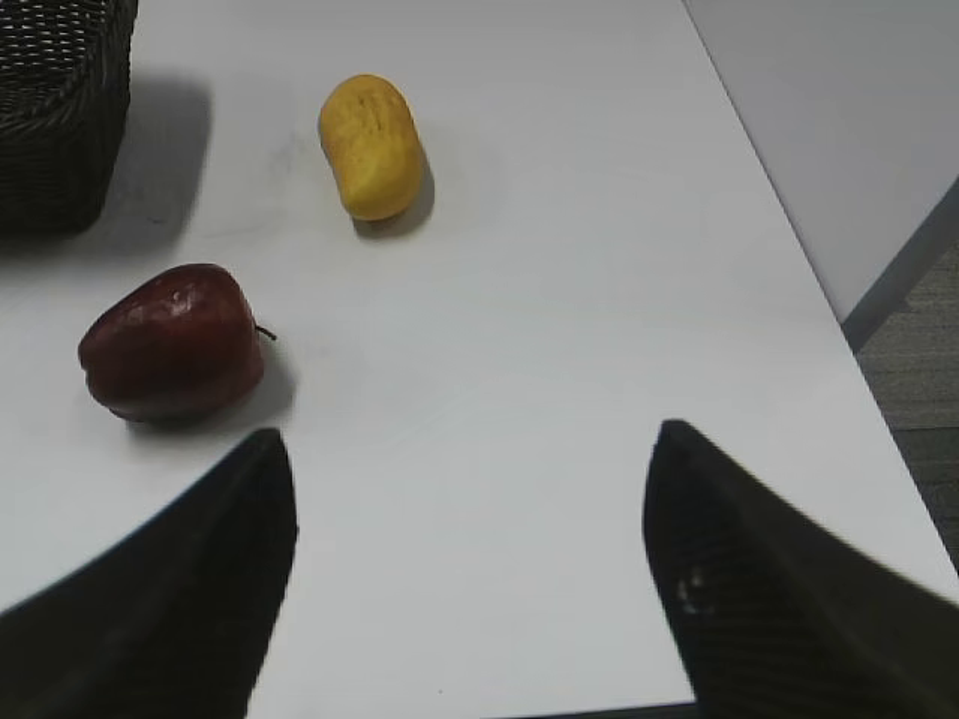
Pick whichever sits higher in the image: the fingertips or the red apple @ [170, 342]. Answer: The red apple @ [170, 342].
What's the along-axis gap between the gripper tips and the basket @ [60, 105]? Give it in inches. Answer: 12 inches.
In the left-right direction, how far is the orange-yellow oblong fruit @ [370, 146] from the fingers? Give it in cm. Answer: Left 6 centimetres.
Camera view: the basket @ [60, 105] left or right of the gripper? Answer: Left.
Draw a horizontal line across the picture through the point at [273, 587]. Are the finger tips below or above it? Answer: Above.
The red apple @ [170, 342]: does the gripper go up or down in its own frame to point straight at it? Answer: Down.
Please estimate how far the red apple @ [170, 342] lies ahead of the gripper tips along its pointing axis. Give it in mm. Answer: 208 millimetres.
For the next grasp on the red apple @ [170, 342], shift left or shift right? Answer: Left.
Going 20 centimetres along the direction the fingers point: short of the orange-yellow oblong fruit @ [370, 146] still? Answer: Yes.
